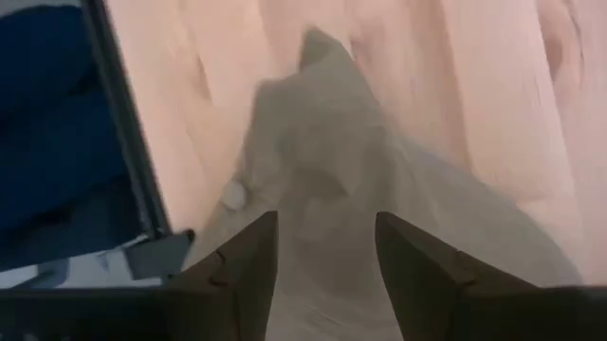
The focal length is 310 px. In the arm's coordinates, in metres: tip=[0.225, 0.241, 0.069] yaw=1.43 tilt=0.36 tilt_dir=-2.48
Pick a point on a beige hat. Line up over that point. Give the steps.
Beige hat: pixel (331, 180)
Where the gripper would land: (356, 185)
Error right in the picture ≈ -0.017 m
Error up in the picture ≈ 0.003 m
Picture right, in the arm's axes = (cos(yaw), sin(yaw)) = (cos(1.43), sin(1.43)) = (0.140, 0.990)
Picture up, in the arm's axes = (-sin(yaw), cos(yaw)) = (-0.990, 0.140)
Move = error right * picture right + error up * picture up = -0.017 * (0.140, 0.990) + 0.003 * (-0.990, 0.140) = (-0.005, -0.016) m
Goal = tip + move = (0.225, 0.241) + (-0.005, -0.016) = (0.220, 0.225) m
Length of the move = sqrt((-0.005)^2 + (-0.016)^2) = 0.017 m
Lined up to begin with (within 0.02 m)? 0.017 < 0.02, so yes
